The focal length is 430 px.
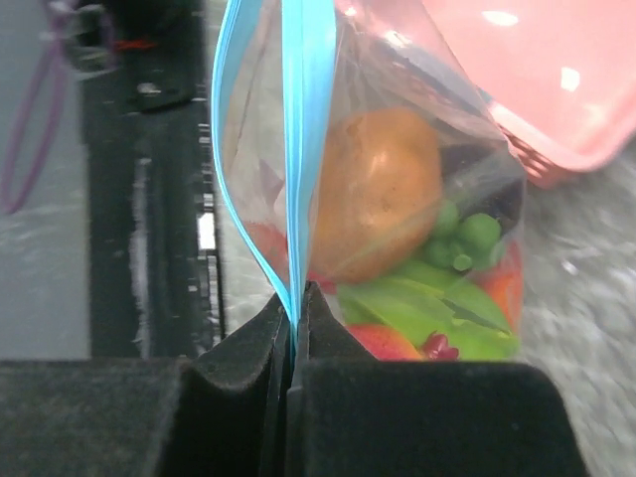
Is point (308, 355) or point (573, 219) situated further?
point (573, 219)

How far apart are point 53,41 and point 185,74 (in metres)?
0.160

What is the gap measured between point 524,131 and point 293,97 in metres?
0.178

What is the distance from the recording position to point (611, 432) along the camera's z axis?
0.274 metres

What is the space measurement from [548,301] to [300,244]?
24.9 centimetres

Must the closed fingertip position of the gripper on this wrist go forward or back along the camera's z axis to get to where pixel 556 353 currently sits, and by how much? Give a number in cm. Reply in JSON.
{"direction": "forward", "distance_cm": 13.9}

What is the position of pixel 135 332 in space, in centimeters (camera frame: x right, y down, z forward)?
(-14.9, 7.7, 35.1)

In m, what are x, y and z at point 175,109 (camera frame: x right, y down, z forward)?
(-0.127, -0.114, 0.381)

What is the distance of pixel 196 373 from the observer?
0.037 metres

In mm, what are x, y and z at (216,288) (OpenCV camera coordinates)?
(-82, 40, 348)

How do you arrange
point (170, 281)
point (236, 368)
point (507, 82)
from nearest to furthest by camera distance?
point (236, 368) < point (507, 82) < point (170, 281)

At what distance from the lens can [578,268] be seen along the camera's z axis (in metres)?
0.294

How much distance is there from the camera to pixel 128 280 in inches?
14.21

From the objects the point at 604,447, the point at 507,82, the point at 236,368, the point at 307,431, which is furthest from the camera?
the point at 507,82

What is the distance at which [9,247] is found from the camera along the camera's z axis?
39.5 cm

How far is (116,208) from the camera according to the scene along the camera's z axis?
37.5 cm

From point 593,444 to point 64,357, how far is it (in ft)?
1.325

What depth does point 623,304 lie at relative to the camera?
0.933 ft

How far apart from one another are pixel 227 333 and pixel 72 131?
245 millimetres

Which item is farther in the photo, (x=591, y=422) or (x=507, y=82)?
(x=507, y=82)

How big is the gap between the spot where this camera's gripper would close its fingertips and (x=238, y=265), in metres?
0.206

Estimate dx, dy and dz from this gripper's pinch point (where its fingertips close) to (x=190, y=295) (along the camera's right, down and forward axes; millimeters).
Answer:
(-98, 28, 201)

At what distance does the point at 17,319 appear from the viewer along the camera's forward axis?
0.380m

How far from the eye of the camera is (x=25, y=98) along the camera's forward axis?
1.381 ft

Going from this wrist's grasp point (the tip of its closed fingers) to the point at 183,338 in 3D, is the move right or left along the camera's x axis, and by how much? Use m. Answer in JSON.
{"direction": "left", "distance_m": 0.102}

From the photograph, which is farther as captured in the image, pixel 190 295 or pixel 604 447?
pixel 190 295

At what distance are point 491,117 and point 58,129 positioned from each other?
383 millimetres
